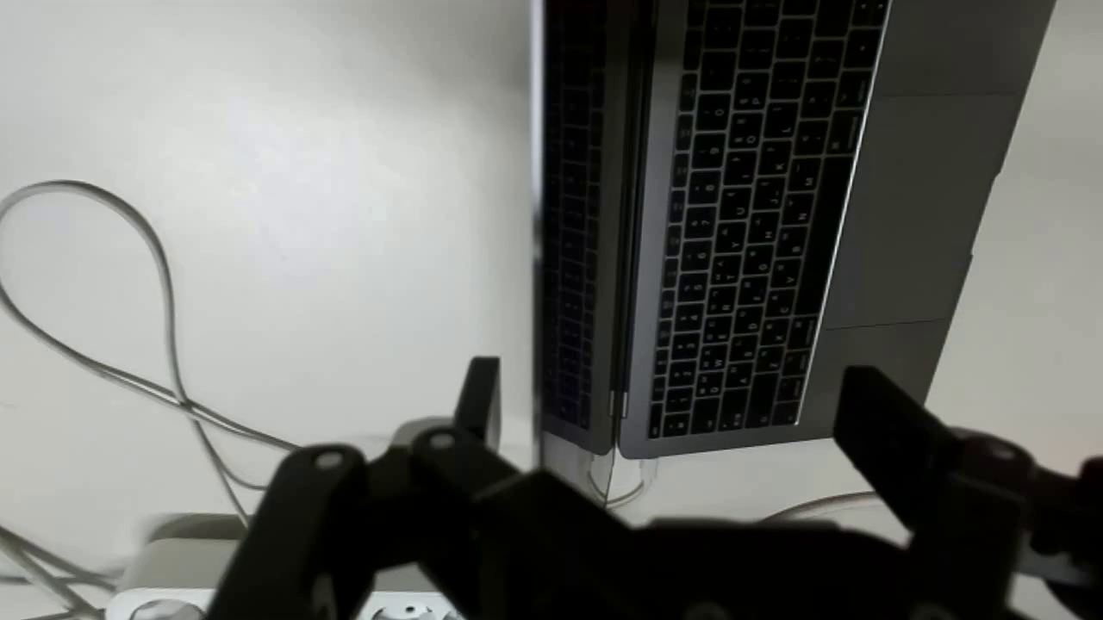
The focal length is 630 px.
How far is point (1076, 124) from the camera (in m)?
0.364
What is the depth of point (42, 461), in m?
0.351
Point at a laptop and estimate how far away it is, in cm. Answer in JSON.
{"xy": [775, 139], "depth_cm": 33.2}
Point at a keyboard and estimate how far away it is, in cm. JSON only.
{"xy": [779, 58], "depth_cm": 31.4}
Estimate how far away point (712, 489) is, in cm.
44.9
